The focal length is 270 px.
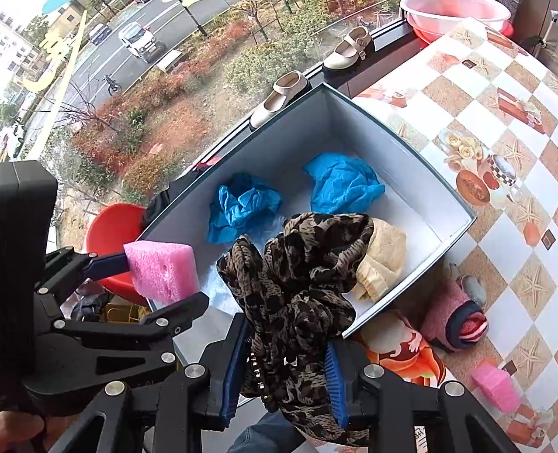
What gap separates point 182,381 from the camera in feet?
0.226

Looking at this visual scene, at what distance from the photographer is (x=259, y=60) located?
116.0 cm

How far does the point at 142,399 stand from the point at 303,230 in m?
0.078

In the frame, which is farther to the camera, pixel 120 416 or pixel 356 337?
pixel 356 337

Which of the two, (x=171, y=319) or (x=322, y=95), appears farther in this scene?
(x=322, y=95)

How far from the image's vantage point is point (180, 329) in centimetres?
14.8

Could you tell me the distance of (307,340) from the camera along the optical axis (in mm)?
90

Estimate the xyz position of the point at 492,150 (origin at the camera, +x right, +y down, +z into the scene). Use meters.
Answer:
(0.288, -0.112, 0.273)

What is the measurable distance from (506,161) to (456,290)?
8.16 inches

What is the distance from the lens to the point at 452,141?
0.295 metres

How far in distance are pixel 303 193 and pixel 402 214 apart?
0.122 m

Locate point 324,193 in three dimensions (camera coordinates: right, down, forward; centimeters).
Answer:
(4.7, -3.5, 27.6)

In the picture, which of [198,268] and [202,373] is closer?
[202,373]

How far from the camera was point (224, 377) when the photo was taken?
0.242 feet

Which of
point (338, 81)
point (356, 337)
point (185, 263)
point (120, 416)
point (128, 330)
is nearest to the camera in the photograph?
point (120, 416)

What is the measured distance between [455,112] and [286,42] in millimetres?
1215

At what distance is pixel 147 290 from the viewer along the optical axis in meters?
0.188

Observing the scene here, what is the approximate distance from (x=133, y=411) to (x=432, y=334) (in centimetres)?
26.7

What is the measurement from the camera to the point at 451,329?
20.4 cm

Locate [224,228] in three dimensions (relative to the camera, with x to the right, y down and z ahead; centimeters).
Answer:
(-6.0, 0.1, 29.3)

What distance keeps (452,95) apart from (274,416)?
742mm

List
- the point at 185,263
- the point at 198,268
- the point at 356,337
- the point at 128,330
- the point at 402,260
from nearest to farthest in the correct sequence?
the point at 128,330, the point at 185,263, the point at 356,337, the point at 402,260, the point at 198,268

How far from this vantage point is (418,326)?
252 mm
